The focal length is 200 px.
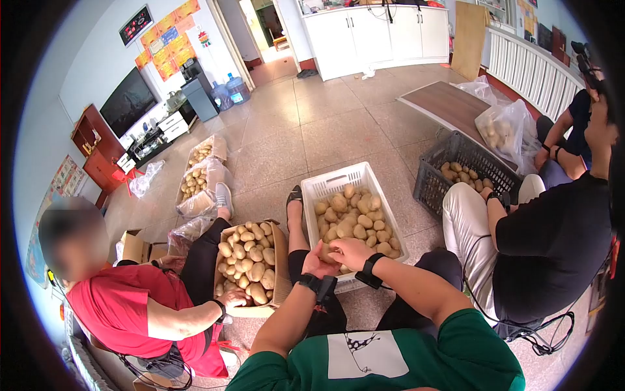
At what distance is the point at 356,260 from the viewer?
44.1 centimetres

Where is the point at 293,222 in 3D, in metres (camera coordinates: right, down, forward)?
(-0.125, 0.156, 0.961)

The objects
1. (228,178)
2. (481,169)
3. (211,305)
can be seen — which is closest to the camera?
(211,305)

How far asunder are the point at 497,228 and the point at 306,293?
1.698 feet

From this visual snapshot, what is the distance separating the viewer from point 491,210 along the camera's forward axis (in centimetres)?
46.0

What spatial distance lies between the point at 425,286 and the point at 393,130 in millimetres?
1360

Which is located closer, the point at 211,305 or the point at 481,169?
the point at 211,305

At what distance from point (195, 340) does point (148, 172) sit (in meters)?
3.04

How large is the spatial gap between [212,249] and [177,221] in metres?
1.13

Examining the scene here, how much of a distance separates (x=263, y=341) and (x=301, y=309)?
116mm

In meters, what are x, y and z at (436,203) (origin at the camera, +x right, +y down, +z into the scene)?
(0.587, 0.069, 0.885)

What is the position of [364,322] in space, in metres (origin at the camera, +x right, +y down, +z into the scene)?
(0.196, 0.571, 0.717)

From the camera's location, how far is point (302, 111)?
2044mm

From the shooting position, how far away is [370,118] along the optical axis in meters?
1.64

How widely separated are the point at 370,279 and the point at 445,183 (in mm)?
578

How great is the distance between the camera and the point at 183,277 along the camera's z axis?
64.9 cm

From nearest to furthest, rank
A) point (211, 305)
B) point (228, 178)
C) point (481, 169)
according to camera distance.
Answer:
point (211, 305), point (481, 169), point (228, 178)

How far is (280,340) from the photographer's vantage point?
34.4 centimetres

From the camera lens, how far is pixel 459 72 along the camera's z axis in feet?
7.44

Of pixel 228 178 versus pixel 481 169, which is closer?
pixel 481 169

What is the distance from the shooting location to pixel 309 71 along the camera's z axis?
2.88 m

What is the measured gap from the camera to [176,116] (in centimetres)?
263.9
